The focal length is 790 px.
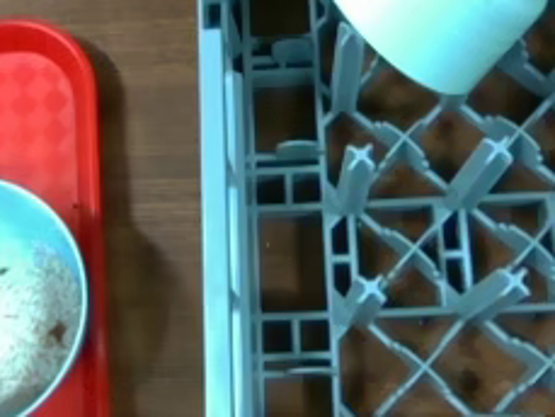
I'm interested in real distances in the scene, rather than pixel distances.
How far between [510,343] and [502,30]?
0.456 ft

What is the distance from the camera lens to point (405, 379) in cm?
36.6

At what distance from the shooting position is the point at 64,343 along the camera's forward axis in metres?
0.366

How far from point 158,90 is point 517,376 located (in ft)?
0.746

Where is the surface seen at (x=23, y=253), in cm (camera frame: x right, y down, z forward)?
(-12.8, 2.2, 38.6)

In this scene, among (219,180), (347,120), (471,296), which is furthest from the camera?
(347,120)

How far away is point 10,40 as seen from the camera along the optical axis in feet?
1.368

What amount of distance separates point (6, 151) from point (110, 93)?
6.4 cm

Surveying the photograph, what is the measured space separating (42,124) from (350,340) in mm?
195

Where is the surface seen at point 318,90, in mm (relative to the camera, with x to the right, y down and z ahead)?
(20, -59, 394)

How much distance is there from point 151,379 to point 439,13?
0.214 m

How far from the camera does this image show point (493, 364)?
0.372 metres

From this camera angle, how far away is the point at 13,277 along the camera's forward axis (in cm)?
38.2

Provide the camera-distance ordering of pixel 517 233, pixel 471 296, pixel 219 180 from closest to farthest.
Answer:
pixel 219 180, pixel 471 296, pixel 517 233

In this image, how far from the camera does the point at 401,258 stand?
0.377m

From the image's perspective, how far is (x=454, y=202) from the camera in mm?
368

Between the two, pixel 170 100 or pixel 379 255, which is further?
pixel 170 100

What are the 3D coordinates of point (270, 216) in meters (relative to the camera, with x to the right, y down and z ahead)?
(-0.004, 0.004, 0.390)

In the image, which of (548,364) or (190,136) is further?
(190,136)

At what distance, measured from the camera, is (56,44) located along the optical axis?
0.409 m

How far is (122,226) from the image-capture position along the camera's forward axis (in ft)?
1.309

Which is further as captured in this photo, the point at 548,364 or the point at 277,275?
the point at 277,275

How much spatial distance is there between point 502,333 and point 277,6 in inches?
7.90
